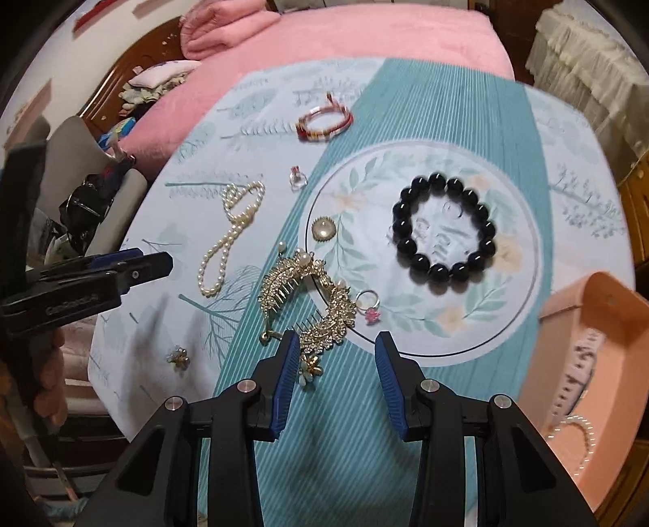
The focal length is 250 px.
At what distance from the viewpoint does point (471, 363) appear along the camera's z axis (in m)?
0.144

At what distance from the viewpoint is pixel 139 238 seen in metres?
0.268

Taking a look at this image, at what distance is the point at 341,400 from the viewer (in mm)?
157

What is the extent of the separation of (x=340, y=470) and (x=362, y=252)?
164 mm

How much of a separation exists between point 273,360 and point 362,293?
3.75 inches

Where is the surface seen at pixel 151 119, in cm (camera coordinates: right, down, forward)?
(-91.3, -79.4, 78.5)

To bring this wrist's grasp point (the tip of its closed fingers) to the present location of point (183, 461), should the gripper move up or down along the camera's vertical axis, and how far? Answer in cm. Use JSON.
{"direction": "down", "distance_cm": 1.8}

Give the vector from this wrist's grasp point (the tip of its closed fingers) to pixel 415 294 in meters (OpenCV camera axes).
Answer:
(0.055, -0.026, 0.039)

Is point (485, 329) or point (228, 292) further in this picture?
point (228, 292)

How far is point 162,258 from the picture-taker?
0.151m

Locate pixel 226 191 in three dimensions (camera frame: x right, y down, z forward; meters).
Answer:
(-0.119, -0.097, 0.245)

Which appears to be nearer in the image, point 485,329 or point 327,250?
point 485,329

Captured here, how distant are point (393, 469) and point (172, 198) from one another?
0.382 m

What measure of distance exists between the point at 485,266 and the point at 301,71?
42.1 centimetres

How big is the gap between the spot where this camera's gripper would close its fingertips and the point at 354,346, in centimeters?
4.0

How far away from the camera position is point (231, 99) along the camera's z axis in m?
0.336

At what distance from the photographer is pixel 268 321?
18.3cm

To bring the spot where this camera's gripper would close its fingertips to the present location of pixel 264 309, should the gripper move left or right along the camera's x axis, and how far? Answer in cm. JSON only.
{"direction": "left", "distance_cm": 5.4}

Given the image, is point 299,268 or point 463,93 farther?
point 463,93

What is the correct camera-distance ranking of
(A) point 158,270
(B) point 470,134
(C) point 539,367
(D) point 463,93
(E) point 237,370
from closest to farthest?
(C) point 539,367 < (A) point 158,270 < (E) point 237,370 < (B) point 470,134 < (D) point 463,93

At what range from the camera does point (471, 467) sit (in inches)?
4.65

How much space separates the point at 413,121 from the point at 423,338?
0.223 metres

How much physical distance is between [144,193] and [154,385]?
36.44 inches

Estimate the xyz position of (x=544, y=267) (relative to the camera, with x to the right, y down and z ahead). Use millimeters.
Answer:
(169, -10, 149)

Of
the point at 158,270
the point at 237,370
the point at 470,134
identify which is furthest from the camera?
the point at 470,134

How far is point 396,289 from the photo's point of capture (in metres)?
0.172

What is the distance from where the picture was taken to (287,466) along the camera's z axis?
147 mm
